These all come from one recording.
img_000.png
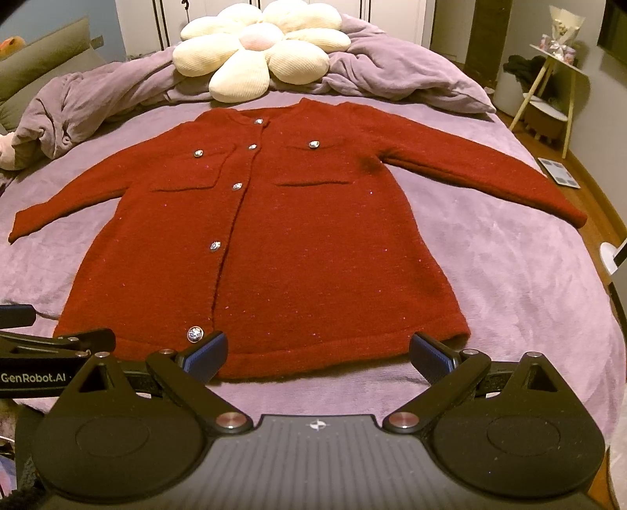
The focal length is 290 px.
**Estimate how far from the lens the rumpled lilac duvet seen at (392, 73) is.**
About 59.0 centimetres.

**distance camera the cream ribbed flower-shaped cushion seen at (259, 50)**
About 67.5 centimetres.

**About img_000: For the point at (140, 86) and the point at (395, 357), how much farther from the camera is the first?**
About 37.7 centimetres.

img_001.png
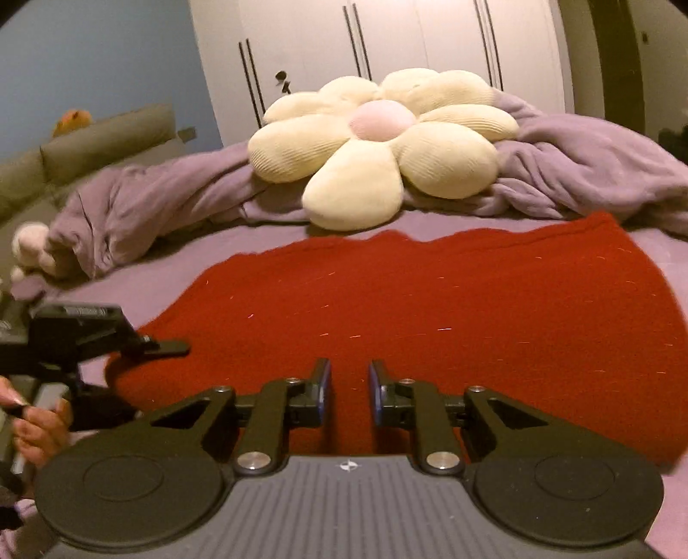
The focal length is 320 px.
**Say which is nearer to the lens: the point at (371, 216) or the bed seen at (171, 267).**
The point at (371, 216).

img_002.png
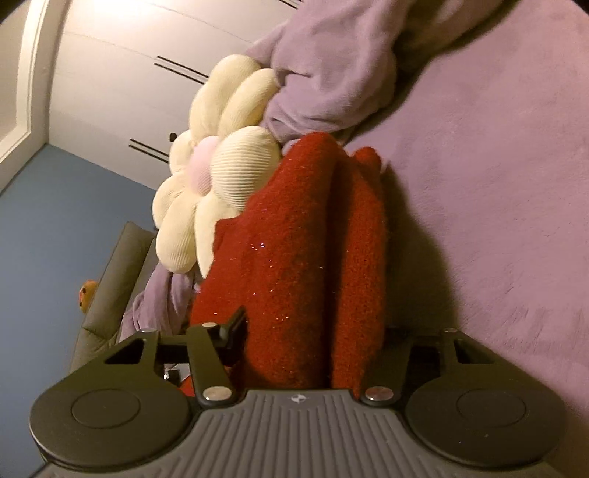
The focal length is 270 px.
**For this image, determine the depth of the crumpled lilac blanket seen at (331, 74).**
About 25.0 centimetres.

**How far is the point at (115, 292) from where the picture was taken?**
About 143.5 centimetres.

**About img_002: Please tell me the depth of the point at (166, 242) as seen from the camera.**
About 60.1 centimetres.

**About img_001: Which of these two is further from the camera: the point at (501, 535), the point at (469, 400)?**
The point at (469, 400).

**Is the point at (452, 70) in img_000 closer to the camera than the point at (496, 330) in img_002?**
No.

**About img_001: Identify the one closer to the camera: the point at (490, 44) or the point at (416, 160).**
The point at (416, 160).

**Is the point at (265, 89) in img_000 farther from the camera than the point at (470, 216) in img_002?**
Yes.

